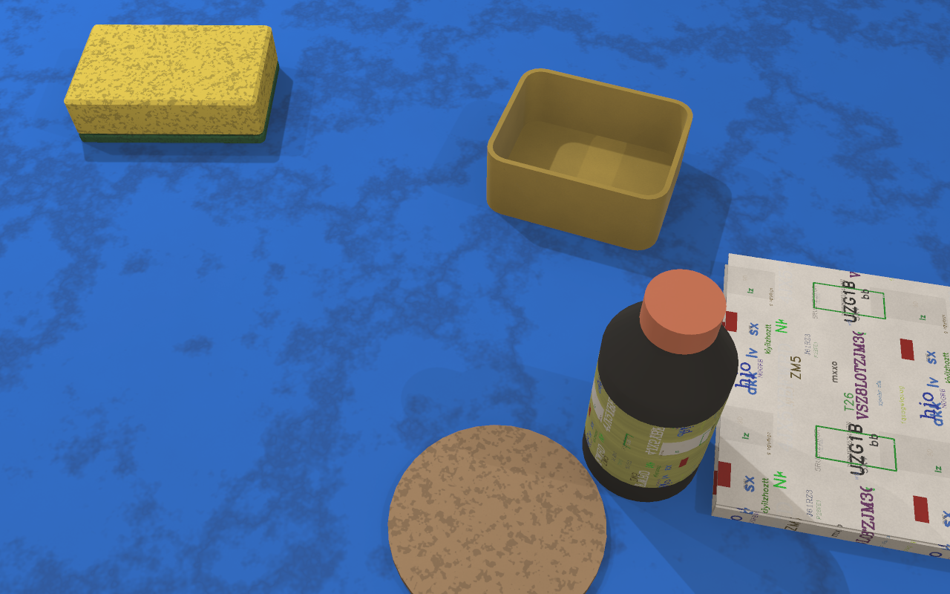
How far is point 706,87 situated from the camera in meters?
0.59

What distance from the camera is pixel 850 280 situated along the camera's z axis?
487mm

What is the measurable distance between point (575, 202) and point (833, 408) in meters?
0.16

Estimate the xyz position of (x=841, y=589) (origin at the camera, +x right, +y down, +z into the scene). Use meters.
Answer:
(0.156, 0.124, 0.402)

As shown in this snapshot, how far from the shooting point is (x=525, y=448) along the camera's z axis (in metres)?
0.44

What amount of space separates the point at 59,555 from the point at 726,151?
411 mm

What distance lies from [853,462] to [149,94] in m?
0.42

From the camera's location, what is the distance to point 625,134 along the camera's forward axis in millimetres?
553

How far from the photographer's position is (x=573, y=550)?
1.336ft

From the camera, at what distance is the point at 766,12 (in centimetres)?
63.6

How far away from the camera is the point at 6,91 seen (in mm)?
588

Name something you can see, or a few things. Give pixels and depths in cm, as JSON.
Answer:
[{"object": "sponge", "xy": [174, 84], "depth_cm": 54.3}, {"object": "bottle", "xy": [660, 387], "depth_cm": 35.8}]

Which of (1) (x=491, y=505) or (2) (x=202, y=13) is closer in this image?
(1) (x=491, y=505)

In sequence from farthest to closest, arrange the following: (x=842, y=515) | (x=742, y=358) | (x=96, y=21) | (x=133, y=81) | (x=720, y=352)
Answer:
(x=96, y=21), (x=133, y=81), (x=742, y=358), (x=842, y=515), (x=720, y=352)

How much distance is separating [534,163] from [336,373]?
0.17 metres

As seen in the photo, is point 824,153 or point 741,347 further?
point 824,153

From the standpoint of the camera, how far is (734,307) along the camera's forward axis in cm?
47.7

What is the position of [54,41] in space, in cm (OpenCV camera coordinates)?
(-27.4, -16.7, 61.7)
